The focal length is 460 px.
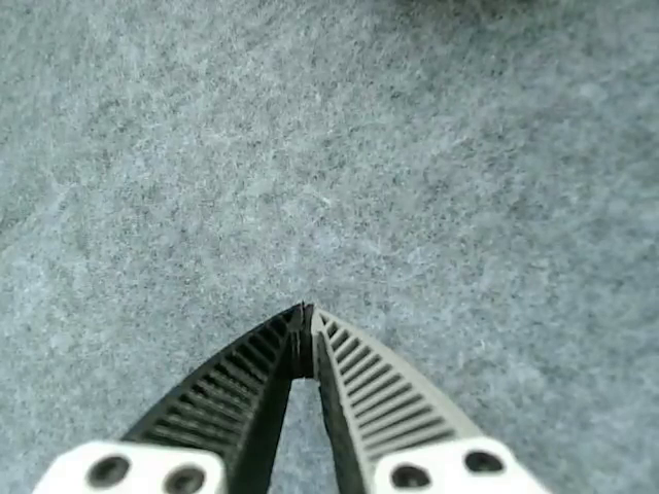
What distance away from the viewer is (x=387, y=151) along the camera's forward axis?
0.429 feet

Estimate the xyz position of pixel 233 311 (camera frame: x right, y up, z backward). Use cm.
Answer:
(-3.0, -2.1, -14.7)

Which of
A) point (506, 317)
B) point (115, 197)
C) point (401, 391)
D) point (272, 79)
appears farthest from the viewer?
point (115, 197)

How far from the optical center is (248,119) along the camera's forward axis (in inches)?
5.78

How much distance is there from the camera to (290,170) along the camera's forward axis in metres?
0.14

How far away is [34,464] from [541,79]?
215 mm

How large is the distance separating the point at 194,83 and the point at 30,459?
0.504 feet

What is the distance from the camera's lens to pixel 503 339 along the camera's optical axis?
11.8 centimetres

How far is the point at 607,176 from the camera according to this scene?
0.366ft

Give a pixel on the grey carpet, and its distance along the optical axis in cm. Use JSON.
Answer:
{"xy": [413, 155], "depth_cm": 12.8}

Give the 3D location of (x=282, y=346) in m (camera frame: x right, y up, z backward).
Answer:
(-0.011, -0.024, -0.110)

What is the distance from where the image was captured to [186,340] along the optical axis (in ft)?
0.50

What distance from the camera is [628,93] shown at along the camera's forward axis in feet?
0.36

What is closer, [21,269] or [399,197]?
[399,197]

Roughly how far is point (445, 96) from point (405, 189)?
2.7 centimetres

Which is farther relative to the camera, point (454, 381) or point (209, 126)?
point (209, 126)

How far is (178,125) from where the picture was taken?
15.7 centimetres

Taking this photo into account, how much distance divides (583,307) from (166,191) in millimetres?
129
